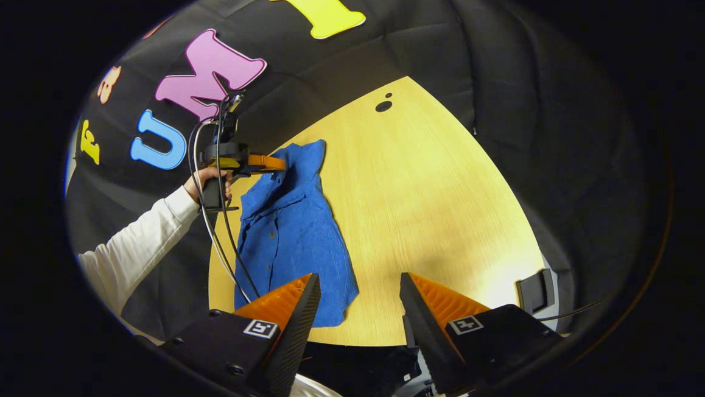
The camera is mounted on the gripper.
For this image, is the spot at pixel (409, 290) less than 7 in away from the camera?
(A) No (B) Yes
(B)

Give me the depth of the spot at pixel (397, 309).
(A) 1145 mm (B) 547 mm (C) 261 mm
(C)

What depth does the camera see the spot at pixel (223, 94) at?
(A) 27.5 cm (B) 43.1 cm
(B)

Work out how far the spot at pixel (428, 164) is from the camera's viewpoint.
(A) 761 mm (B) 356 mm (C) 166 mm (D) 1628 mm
(B)

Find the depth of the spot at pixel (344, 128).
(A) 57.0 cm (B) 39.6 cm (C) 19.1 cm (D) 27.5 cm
(A)

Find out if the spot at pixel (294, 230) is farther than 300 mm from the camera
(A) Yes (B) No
(A)

